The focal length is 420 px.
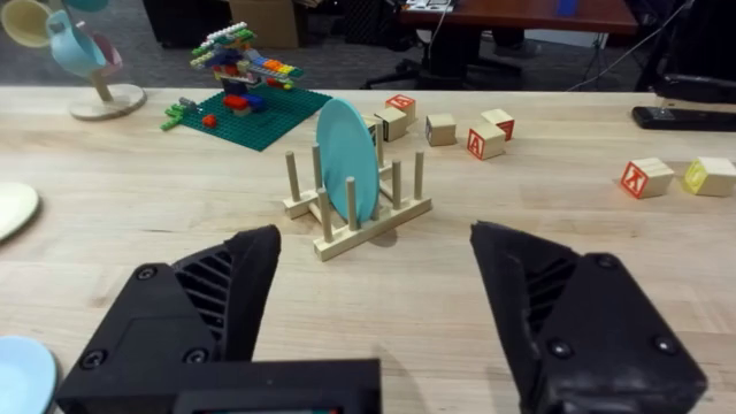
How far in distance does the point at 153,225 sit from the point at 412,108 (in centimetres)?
33.5

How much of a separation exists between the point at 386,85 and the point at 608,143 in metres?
2.17

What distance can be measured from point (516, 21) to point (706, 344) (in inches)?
43.85

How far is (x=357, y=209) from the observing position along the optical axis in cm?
37.8

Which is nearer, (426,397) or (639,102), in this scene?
(426,397)

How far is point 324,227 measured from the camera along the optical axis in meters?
0.37

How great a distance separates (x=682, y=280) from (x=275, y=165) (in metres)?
0.42

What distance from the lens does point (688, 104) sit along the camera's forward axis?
538mm

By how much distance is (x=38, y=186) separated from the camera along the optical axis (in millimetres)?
473

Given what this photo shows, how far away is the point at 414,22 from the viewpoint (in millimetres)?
1300

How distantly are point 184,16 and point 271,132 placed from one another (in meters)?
2.95

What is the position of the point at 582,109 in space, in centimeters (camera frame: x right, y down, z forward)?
(29.2, -12.7, 58.7)

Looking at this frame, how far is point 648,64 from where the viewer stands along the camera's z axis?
2281 mm

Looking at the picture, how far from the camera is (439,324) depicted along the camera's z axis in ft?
1.08

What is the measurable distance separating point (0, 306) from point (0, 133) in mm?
338

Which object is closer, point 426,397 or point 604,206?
point 426,397

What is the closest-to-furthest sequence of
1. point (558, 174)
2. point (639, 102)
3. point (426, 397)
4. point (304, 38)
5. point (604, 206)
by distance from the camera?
point (426, 397) → point (604, 206) → point (558, 174) → point (639, 102) → point (304, 38)

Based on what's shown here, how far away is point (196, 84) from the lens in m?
2.64

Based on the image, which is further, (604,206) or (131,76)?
(131,76)

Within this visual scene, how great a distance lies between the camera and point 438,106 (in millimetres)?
601

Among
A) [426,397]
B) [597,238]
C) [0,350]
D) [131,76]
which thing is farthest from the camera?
[131,76]

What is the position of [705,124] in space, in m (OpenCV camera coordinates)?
(0.424, -0.098, 0.537)

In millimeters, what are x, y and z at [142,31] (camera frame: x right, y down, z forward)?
(-1868, -1371, 3395)
